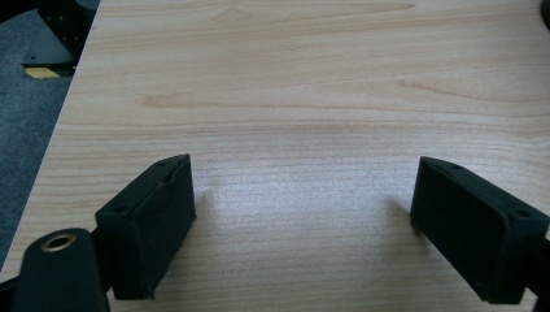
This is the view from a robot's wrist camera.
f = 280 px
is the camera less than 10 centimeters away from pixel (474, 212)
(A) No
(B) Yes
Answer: (B) Yes
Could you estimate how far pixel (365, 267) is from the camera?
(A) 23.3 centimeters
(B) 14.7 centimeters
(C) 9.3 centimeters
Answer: (C) 9.3 centimeters
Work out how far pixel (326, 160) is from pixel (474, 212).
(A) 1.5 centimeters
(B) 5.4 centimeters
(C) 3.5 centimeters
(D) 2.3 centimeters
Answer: (B) 5.4 centimeters
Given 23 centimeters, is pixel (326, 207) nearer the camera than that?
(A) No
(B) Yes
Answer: (B) Yes
